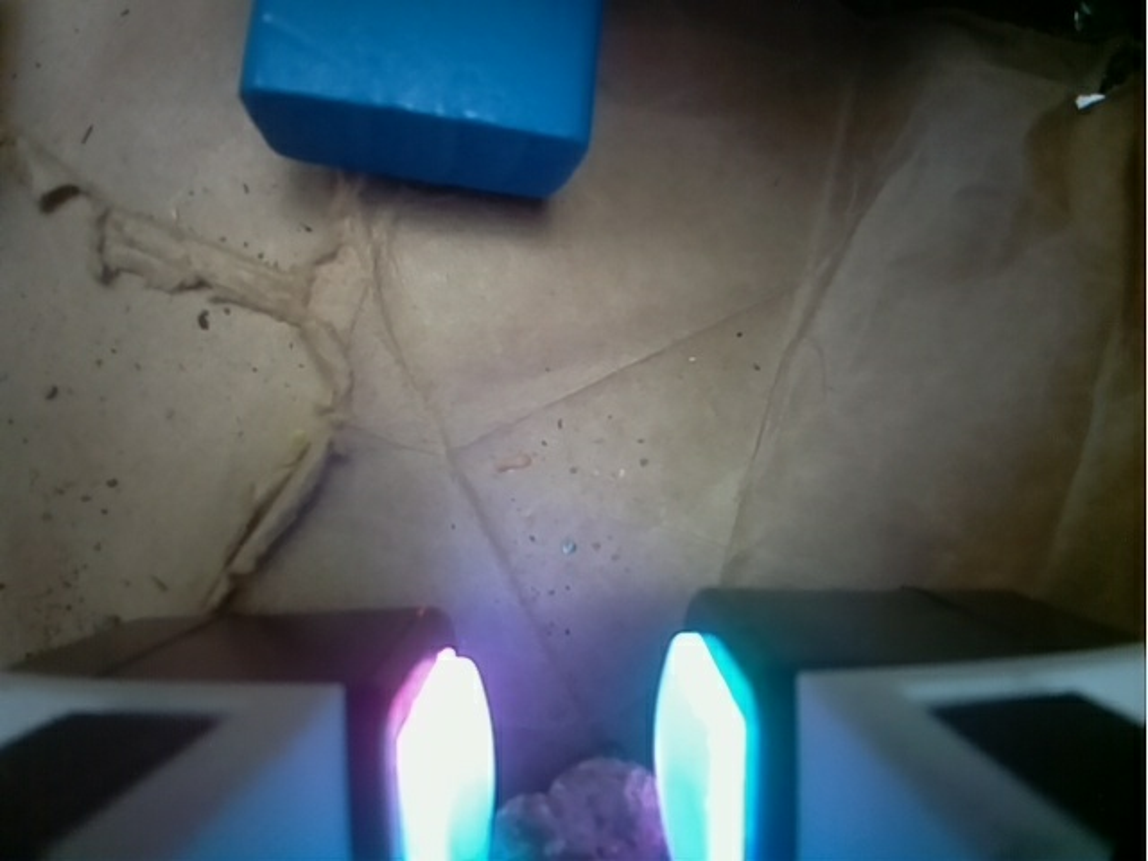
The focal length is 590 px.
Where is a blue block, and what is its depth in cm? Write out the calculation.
Position in the image: (469, 94)
Edges: (243, 98), (592, 98)
Apparent span = 592 - 243 = 349 px
Actual span ≈ 2.9 cm
Distance = focal length * actual span / apparent span = 590 * 2.9 / 349 = 4.9 cm
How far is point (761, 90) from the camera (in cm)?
7.5
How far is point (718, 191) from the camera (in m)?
0.07
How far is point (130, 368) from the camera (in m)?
0.06
